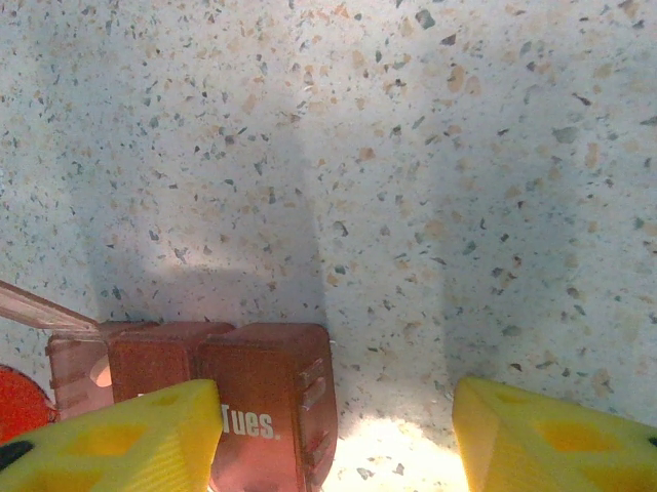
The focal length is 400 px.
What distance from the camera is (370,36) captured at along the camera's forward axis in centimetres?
9.6

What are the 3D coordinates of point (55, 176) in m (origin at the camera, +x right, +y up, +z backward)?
(-0.098, 0.026, -0.143)

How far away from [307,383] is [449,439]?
0.04 meters

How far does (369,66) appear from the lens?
0.10 meters

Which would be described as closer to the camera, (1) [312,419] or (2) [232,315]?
(1) [312,419]

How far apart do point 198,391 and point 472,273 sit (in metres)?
0.07

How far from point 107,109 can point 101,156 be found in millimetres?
15

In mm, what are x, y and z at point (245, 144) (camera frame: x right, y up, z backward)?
(-23, 29, -111)

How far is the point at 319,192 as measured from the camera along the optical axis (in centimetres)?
10.4

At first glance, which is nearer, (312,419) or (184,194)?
(312,419)

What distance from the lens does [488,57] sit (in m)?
0.09

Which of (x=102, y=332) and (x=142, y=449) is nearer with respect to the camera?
(x=142, y=449)

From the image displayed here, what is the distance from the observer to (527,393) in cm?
8.0

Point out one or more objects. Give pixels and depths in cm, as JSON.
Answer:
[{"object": "lid", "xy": [41, 305], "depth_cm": 9.9}, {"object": "containers", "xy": [262, 394], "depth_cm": 9.0}]

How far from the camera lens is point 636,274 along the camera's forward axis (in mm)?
79

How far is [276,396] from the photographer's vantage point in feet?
0.29

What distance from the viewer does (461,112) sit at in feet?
0.29

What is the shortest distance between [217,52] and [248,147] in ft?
0.09
